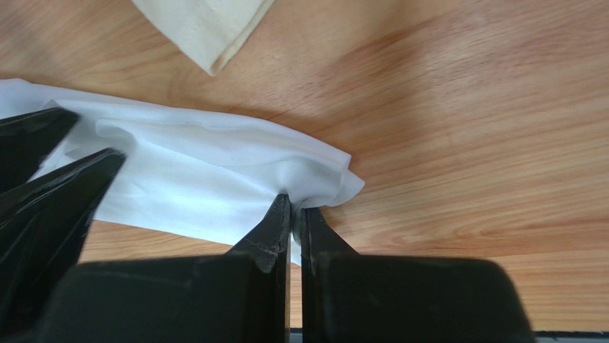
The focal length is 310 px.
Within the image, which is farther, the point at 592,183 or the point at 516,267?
the point at 516,267

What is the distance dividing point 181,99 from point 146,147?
3.4 cm

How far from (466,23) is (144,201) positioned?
6.81 inches

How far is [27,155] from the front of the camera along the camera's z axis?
13.9cm

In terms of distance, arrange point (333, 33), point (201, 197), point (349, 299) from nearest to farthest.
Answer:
1. point (349, 299)
2. point (333, 33)
3. point (201, 197)

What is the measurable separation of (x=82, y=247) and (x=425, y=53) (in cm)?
16.9

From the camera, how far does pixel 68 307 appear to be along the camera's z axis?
3.1 cm

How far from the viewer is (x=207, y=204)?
0.535ft

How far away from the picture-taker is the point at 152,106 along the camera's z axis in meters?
0.141

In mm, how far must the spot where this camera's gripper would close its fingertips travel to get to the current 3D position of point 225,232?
52

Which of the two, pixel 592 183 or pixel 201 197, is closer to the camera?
pixel 592 183

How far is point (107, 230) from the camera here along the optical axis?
8.36 inches

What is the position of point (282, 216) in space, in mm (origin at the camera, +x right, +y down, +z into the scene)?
(-7, 17, 115)

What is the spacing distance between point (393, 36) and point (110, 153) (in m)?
0.129

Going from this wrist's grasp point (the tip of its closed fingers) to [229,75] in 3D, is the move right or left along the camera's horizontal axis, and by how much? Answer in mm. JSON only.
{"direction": "left", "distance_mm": 29}

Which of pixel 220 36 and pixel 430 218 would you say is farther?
pixel 430 218

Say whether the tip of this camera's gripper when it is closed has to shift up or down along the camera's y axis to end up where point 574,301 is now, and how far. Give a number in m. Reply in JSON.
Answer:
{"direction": "down", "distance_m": 0.046}

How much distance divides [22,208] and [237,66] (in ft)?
0.309

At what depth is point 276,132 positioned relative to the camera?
13.3 centimetres

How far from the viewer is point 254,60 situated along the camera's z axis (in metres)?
0.120

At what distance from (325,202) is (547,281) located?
4.40 inches

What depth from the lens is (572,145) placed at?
108mm

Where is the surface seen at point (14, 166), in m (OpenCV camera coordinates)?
(-0.129, -0.002, 0.137)

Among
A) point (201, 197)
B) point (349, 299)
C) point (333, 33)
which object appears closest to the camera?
point (349, 299)

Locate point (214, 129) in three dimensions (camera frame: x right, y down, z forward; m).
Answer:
(-0.039, -0.019, 0.140)

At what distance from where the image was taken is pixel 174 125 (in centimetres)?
14.3

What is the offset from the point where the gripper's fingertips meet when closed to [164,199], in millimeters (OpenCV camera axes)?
(-74, -1, 18)
